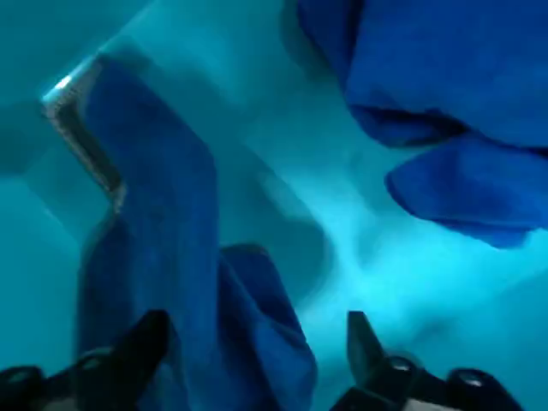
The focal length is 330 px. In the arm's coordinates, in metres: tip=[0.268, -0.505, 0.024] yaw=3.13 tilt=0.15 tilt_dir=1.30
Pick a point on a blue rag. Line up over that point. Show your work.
Blue rag: pixel (241, 355)
Spot straight below the gripper: (257, 317)
Error right in the image ≈ -0.003 m
Error up in the image ≈ 0.005 m (as if seen from straight overhead; perspective puts the point's pixel below the landing spot)
Image right, in the arm's axes = (cos(yaw), sin(yaw)) = (cos(3.13), sin(3.13)) = (-1.000, 0.012)
Image up, in the arm's axes = (-sin(yaw), cos(yaw)) = (-0.012, -1.000)
Move = error right · image right + error up · image up = -0.003 · (-1.000, 0.012) + 0.005 · (-0.012, -1.000) = (0.003, -0.005) m
Goal = tip + move = (0.268, -0.505) + (0.003, -0.005) = (0.271, -0.510) m
Length of the move = √(0.003² + (-0.005)²) = 0.006 m
Lined up to begin with (within 0.02 m)? 0.006 < 0.02, so yes
